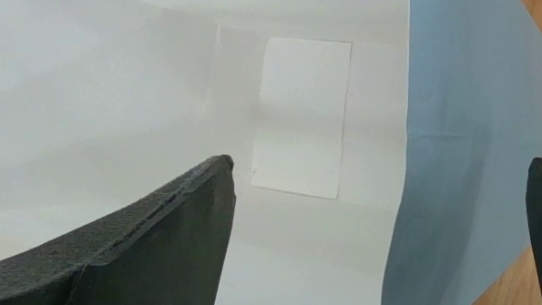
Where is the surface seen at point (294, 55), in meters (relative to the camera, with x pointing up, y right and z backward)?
(0.071, 0.018, -0.430)

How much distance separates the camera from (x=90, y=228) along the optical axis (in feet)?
0.344

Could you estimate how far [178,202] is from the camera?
115mm

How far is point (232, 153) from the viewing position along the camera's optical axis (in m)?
0.445

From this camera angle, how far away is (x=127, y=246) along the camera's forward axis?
0.095 m

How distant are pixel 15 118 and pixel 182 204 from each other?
7.67 inches

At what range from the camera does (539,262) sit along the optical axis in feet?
0.425

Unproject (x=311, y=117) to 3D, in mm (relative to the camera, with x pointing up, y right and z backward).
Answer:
(25, 30, -425)

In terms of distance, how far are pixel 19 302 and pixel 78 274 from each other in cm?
1.4

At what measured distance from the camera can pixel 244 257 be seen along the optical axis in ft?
1.451

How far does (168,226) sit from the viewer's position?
0.109m

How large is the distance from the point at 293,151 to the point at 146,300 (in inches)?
13.15

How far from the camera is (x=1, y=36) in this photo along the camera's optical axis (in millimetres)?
270
